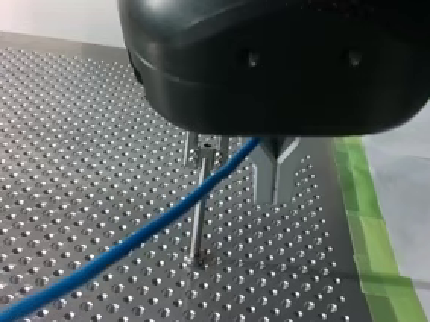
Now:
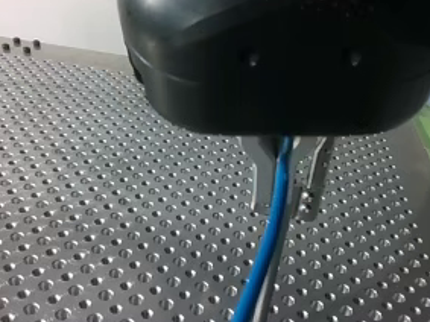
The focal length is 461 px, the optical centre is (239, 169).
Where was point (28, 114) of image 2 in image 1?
[1, 98]
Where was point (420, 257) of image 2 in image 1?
[313, 198]
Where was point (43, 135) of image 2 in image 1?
[15, 117]
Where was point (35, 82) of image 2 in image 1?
[2, 69]
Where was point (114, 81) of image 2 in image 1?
[70, 65]
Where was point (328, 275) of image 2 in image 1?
[247, 213]
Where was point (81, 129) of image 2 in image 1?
[47, 110]
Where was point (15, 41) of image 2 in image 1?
out of view
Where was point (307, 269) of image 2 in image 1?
[231, 209]
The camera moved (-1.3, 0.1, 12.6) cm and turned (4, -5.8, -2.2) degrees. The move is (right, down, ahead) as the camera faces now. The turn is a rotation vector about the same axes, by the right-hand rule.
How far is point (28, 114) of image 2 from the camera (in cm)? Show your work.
Same point in image 1: (1, 98)
Lens distortion: small
Corrected for the turn = (1, 98) rotated by (-4, 5.8, 2.2) degrees = (61, 125)
Disparity in x = 61 − 28 = 33 px
Pixels from centre = 61 − 239 = -178 px
Depth = (focal length × move right − pixels from centre × move ahead) / disparity = (461 × (-1.3) − (-178) × 12.6) / 33 = (-599.3 − (-2242.8)) / 33 = 1643.5 / 33 = 49.8 cm
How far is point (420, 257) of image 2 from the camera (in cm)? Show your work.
Same point in image 1: (313, 198)
Lens distortion: small
Corrected for the turn = (313, 198) rotated by (-4, 5.8, 2.2) degrees = (361, 235)
Disparity in x = 361 − 420 = -59 px
Pixels from centre = 361 − 239 = 122 px
Depth = (focal length × move right − pixels from centre × move ahead) / disparity = (461 × (-1.3) − 122 × 12.6) / (-59) = (-599.3 − 1537.2) / (-59) = -2136.5 / (-59) = 36.2 cm
